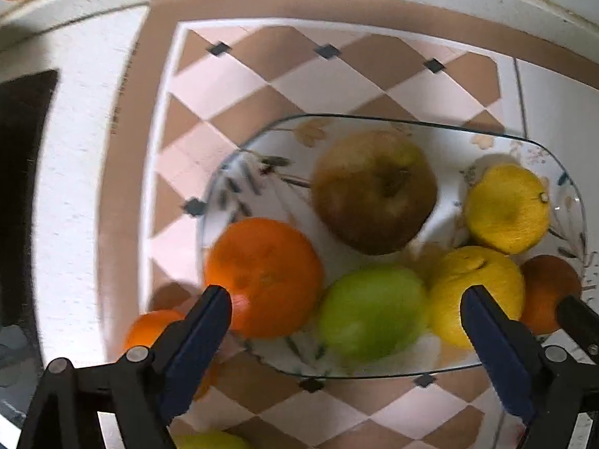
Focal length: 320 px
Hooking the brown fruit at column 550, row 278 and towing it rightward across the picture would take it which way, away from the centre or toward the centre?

Away from the centre.

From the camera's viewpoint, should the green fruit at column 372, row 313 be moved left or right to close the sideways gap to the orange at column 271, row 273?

Left.

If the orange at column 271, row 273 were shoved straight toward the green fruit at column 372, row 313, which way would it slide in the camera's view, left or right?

Right.

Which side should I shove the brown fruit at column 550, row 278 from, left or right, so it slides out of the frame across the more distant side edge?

Right.

